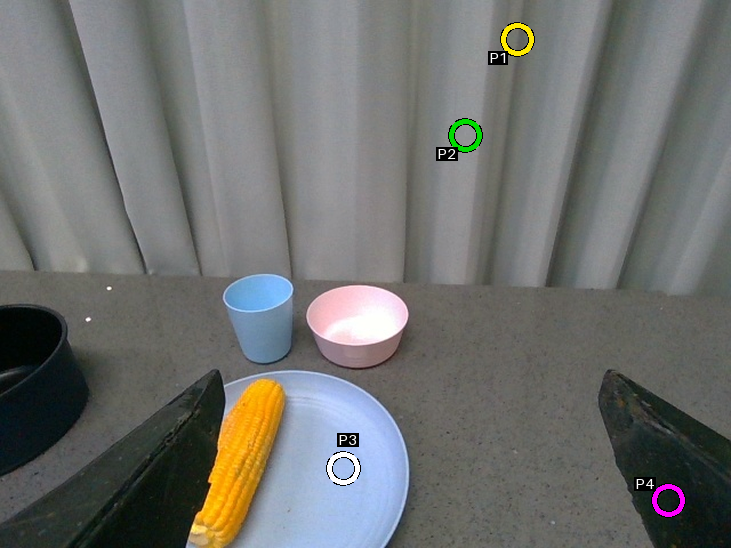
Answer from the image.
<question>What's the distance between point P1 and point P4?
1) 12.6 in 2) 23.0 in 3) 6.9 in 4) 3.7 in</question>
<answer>2</answer>
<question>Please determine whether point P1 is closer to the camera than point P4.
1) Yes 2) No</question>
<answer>2</answer>
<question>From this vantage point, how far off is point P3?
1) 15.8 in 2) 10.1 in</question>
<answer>1</answer>
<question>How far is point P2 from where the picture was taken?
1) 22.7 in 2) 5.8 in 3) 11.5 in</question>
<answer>1</answer>
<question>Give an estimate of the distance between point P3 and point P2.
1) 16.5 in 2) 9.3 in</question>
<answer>1</answer>
